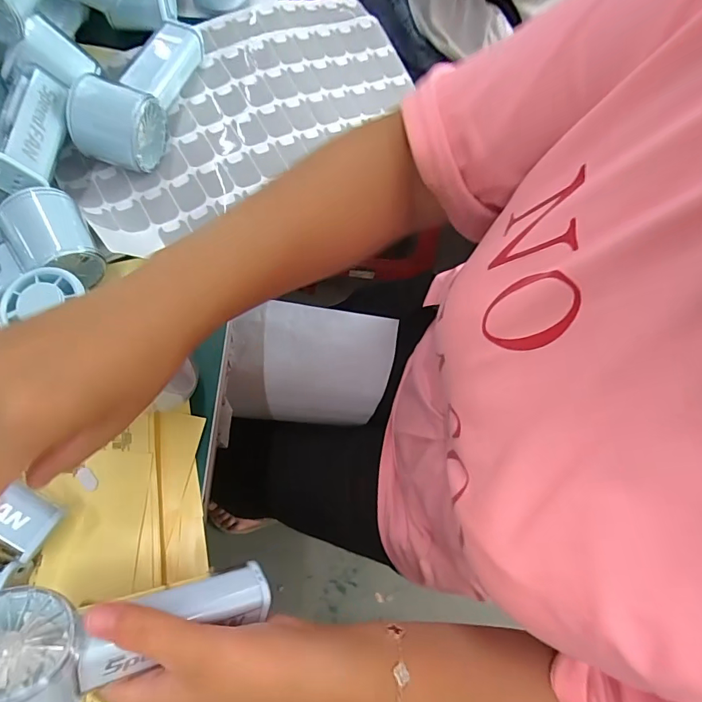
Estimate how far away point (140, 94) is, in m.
0.34
